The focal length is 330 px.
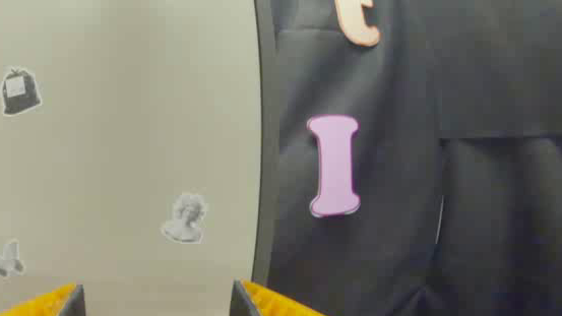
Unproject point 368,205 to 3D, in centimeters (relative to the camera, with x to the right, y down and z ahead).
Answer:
(24.5, 13.9, 85.5)

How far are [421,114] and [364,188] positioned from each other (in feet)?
1.046

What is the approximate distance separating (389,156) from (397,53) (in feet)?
1.115

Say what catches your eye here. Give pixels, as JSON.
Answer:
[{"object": "door", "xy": [99, 143]}]

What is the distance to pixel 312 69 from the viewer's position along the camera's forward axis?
2.616 ft

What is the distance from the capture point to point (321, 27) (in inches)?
31.78

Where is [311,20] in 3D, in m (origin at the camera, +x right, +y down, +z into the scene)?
(0.111, -0.401, 0.799)

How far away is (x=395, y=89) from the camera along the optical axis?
2.906 feet

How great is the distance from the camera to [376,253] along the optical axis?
867 mm

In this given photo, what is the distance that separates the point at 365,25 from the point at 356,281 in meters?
0.793

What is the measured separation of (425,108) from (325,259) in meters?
0.571

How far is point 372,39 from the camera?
857mm

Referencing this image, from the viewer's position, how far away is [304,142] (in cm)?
80.6

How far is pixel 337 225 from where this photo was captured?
829mm

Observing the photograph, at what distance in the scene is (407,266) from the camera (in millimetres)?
909
